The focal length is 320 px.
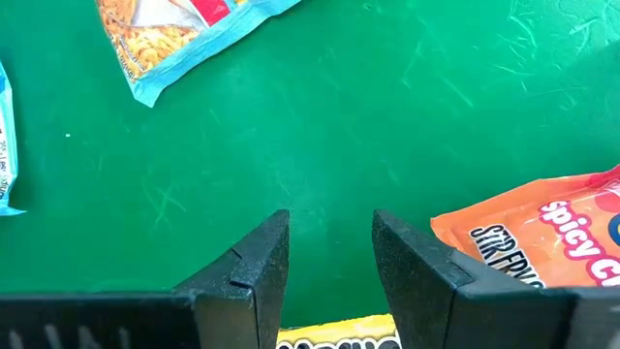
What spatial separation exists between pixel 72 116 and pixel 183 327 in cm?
23.4

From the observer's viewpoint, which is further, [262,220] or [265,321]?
[262,220]

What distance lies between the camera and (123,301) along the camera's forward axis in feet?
0.112

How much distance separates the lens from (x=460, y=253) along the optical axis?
7.4 centimetres

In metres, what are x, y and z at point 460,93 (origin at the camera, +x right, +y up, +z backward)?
(0.083, 0.045, -0.171)

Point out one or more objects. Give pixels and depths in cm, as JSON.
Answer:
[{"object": "orange packet", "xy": [542, 237], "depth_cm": 12.0}]

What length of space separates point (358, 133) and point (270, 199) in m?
0.061

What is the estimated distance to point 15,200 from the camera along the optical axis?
205mm

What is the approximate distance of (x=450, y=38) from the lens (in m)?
0.178

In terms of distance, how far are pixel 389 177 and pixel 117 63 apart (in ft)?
0.638

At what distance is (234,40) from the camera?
19.6cm

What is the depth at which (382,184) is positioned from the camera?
0.553 feet

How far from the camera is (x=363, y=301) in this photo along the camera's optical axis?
0.159 m

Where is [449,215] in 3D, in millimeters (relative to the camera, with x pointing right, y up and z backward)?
(64, -18, -142)

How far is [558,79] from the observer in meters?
0.164

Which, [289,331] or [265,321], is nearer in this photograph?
[265,321]

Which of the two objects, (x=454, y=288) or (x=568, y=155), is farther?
(x=568, y=155)

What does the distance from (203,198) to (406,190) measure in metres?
0.114
